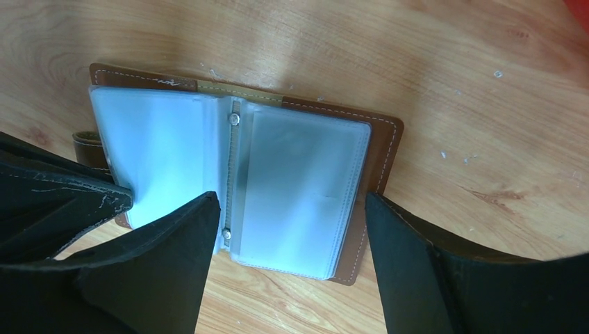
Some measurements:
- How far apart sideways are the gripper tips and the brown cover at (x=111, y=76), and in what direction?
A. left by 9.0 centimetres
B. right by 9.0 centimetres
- A
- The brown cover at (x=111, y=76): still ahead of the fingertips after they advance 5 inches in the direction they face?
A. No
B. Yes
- A
